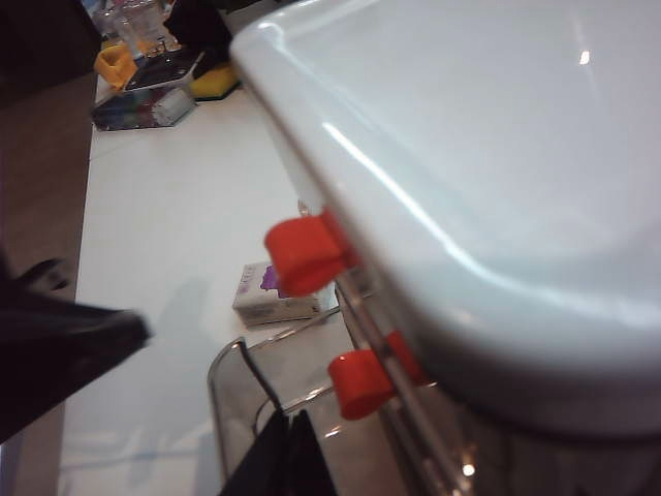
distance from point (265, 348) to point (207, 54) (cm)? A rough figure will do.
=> About 76 cm.
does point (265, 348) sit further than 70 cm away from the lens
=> No.
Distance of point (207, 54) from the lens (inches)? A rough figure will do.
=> About 37 in.
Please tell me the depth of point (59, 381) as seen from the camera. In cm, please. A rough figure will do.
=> About 18 cm.
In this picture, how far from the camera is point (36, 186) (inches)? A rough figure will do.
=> About 108 in.
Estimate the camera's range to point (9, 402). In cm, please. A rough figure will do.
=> About 17 cm.
